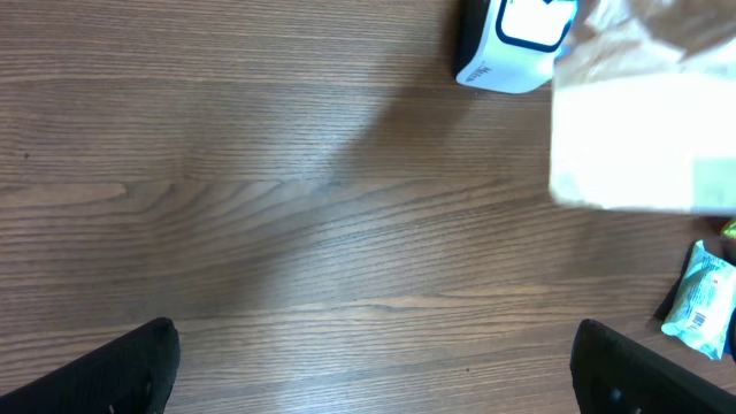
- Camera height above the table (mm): 360
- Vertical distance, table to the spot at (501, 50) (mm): 63
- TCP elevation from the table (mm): 269
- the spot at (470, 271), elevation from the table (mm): 0
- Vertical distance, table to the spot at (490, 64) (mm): 53
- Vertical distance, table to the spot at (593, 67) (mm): 235
